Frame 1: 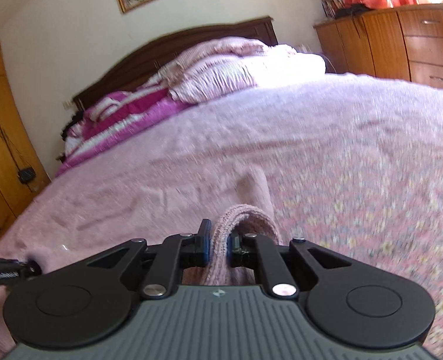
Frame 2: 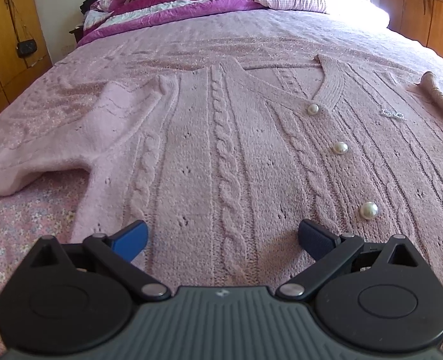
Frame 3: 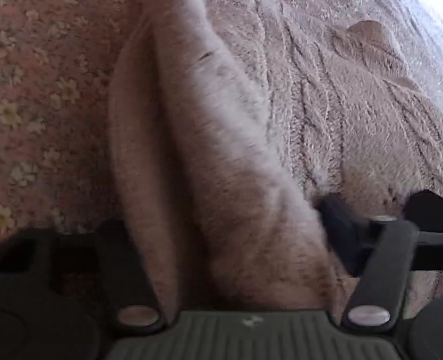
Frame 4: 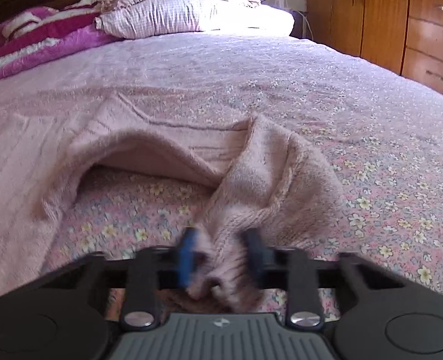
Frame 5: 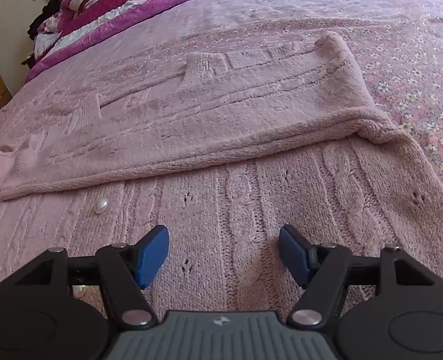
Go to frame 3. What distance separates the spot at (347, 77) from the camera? ~22cm
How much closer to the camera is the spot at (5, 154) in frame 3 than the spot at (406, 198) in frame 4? 7cm
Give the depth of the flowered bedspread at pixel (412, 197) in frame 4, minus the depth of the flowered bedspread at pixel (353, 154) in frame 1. -6cm
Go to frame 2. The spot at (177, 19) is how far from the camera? ~99cm
